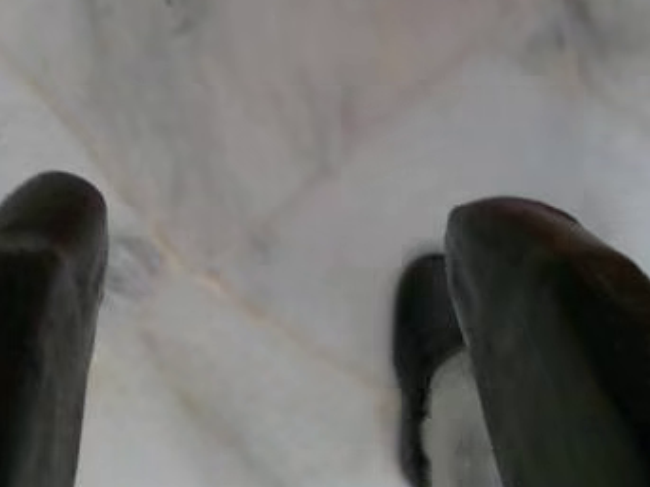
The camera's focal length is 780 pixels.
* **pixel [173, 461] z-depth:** 66 cm
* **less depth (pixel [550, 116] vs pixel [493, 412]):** Pixel [493, 412]
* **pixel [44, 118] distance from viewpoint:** 64 cm
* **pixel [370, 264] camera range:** 65 cm
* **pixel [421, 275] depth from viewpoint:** 65 cm
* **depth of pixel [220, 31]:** 64 cm
